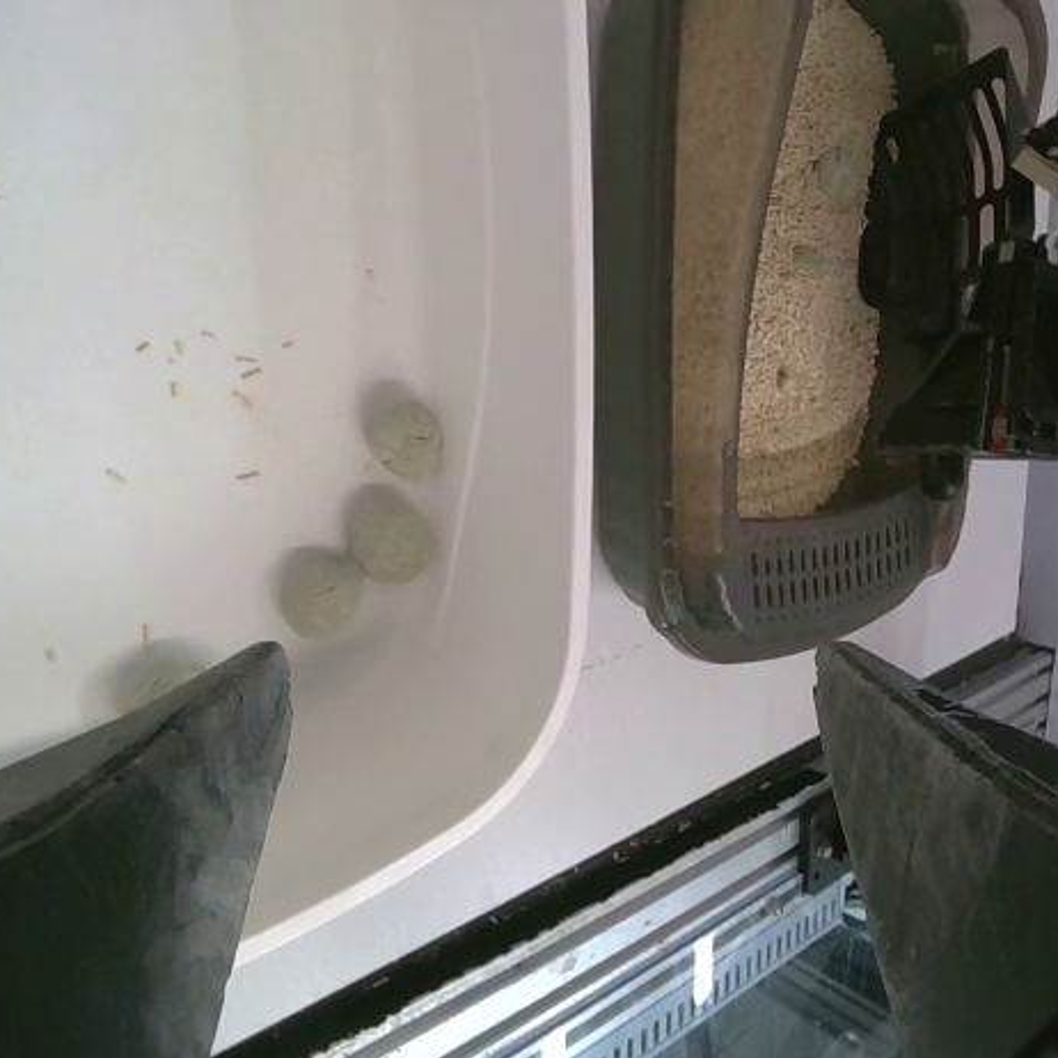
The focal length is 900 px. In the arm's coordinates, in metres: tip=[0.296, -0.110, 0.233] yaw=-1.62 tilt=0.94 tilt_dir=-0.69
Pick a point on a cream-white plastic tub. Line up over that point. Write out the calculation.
Cream-white plastic tub: pixel (106, 207)
Spot straight below the gripper: (167, 523)
Gap right in the image ≈ -0.012 m
Gap up in the image ≈ 0.107 m
Image right, in the arm's axes = (cos(yaw), sin(yaw)) = (cos(-1.62), sin(-1.62)) = (-0.049, -0.999)
Image up, in the arm's axes = (-sin(yaw), cos(yaw)) = (0.999, -0.049)
Move = gap right * image right + gap up * image up = -0.012 * (-0.049, -0.999) + 0.107 * (0.999, -0.049) = (0.107, 0.007) m
Goal = tip + move = (0.296, -0.110) + (0.107, 0.007) = (0.403, -0.103) m
Distance to move = sqrt(0.107^2 + 0.007^2) = 0.107 m
Lined up already (within 0.02 m)? 0.107 >= 0.02, so no
